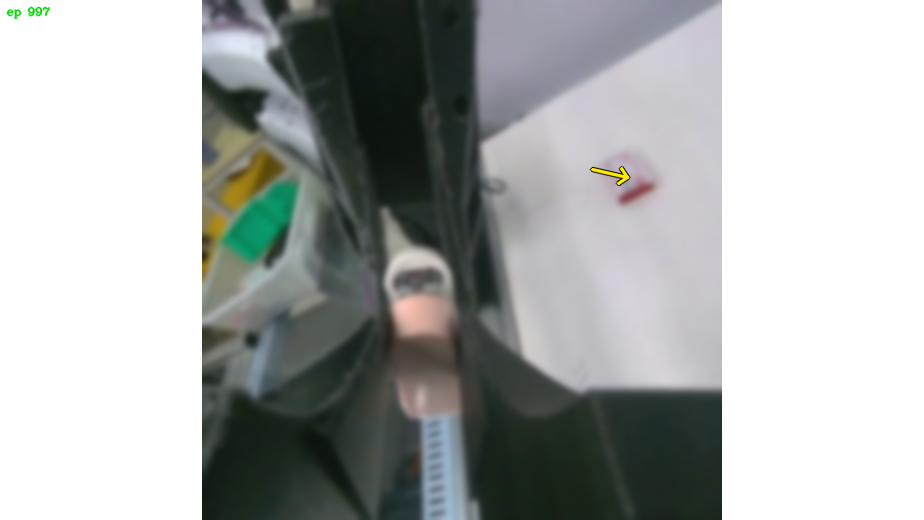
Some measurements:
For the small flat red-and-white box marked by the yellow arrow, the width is 36 millimeters.
